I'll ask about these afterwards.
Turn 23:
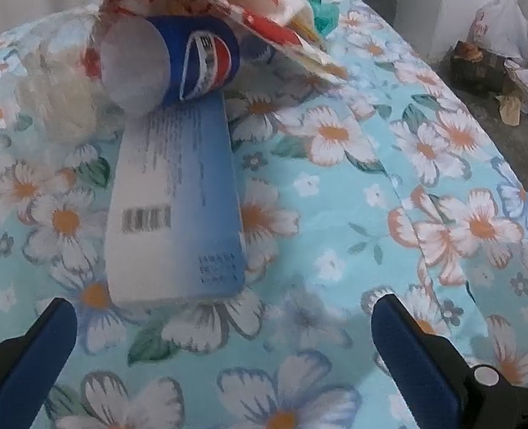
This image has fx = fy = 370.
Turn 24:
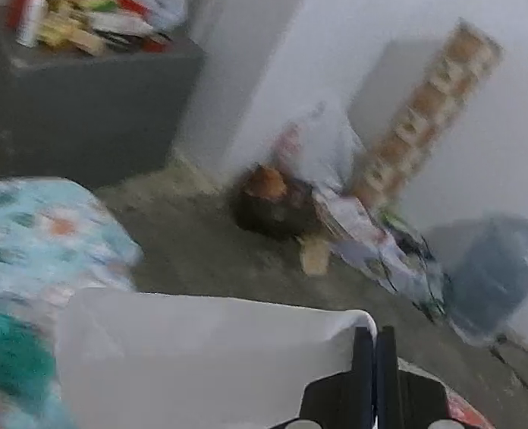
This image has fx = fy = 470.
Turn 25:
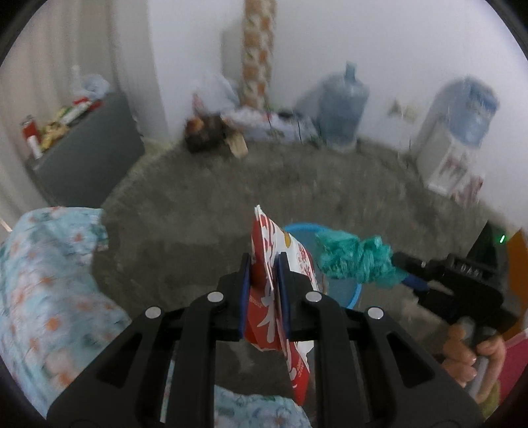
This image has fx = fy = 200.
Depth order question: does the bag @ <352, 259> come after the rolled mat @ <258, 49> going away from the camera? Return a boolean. false
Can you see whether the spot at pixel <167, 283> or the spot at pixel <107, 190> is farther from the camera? The spot at pixel <107, 190> is further.
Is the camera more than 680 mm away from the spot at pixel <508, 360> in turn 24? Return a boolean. true
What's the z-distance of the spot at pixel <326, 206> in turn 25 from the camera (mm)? 809 mm from the camera.
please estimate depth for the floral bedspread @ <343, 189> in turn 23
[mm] About 253 mm.
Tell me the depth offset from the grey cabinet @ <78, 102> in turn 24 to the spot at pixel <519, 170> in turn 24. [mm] Approximately 392 mm.
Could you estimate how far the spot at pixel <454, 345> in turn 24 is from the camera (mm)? I'd estimate 1339 mm.
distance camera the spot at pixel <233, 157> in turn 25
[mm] About 965 mm from the camera.
